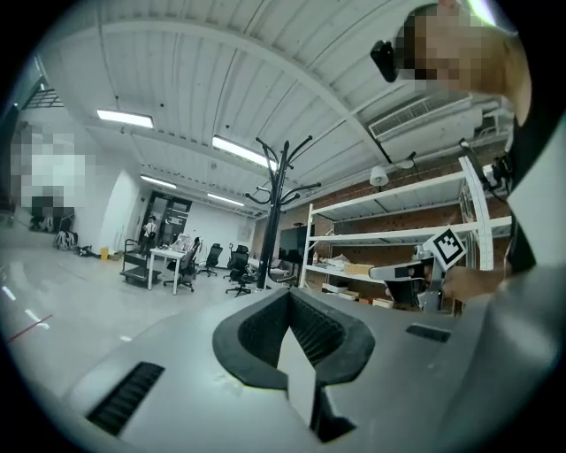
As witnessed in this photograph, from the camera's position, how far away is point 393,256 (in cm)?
146.1

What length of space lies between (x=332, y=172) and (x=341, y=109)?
1.544 metres

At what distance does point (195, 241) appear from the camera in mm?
2561

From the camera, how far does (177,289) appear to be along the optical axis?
218.1 centimetres

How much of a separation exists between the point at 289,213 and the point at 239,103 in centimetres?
302.1

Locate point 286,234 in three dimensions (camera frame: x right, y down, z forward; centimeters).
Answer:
(2.9, 24.1, 305.0)

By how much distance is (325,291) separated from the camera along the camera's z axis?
6.359 feet

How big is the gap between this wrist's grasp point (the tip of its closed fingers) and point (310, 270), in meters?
2.790

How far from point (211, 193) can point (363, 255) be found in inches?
171.02

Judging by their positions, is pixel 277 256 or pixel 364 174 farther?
pixel 277 256

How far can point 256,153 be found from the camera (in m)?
1.853

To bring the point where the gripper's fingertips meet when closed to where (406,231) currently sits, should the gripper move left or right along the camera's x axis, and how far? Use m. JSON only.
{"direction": "right", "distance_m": 1.115}

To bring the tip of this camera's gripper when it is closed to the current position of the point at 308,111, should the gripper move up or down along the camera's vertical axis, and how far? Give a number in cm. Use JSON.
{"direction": "up", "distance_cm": 153.2}

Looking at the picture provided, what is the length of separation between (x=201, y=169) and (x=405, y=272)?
4125 mm

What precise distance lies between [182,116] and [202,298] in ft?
10.811

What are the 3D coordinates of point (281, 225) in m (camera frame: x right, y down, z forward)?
(-0.101, 0.023, 4.196)

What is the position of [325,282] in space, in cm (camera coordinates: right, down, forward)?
(75.0, 106.8, 226.9)

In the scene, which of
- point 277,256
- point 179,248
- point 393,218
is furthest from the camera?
point 277,256

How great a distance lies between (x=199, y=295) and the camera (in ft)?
7.412

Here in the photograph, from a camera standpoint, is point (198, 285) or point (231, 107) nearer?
point (231, 107)

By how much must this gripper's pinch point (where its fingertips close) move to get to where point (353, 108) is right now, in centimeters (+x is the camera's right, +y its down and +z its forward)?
(82.2, -146.5, 109.7)

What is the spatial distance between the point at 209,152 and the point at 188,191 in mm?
2779

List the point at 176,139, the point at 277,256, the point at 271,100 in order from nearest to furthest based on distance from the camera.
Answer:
the point at 271,100 < the point at 176,139 < the point at 277,256

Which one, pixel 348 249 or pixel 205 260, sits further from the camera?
pixel 205 260

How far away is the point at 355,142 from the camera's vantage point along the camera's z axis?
1.741 metres

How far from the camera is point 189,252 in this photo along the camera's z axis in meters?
2.427

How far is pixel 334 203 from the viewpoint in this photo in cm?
262.3
